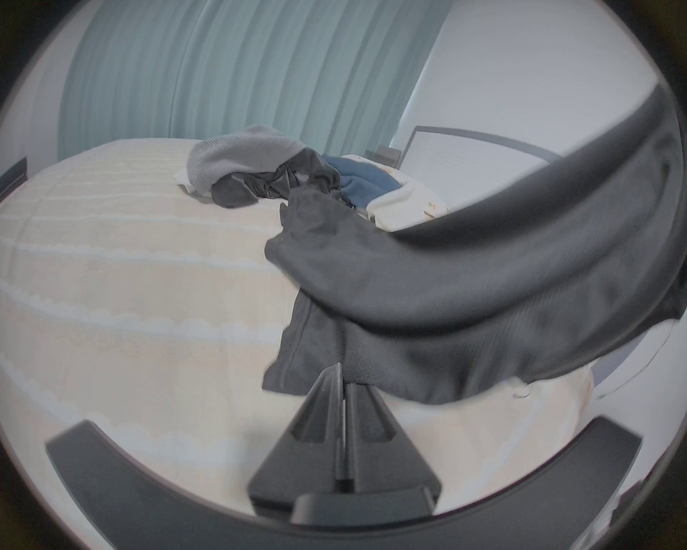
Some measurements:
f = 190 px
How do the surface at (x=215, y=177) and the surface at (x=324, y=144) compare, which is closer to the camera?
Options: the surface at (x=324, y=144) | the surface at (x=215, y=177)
the surface at (x=215, y=177)
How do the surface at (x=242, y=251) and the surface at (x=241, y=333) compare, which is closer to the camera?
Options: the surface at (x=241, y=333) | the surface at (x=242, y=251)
the surface at (x=241, y=333)
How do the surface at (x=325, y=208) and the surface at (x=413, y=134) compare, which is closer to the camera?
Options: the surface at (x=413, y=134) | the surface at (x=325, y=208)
the surface at (x=325, y=208)
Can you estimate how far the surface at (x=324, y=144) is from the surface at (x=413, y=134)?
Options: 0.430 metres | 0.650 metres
0.650 metres
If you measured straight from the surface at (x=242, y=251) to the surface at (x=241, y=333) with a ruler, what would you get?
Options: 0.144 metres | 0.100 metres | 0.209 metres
0.100 metres
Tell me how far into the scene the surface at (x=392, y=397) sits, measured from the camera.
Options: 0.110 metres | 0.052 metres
0.110 metres
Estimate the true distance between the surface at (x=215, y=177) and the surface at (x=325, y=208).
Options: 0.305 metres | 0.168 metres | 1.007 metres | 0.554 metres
0.168 metres
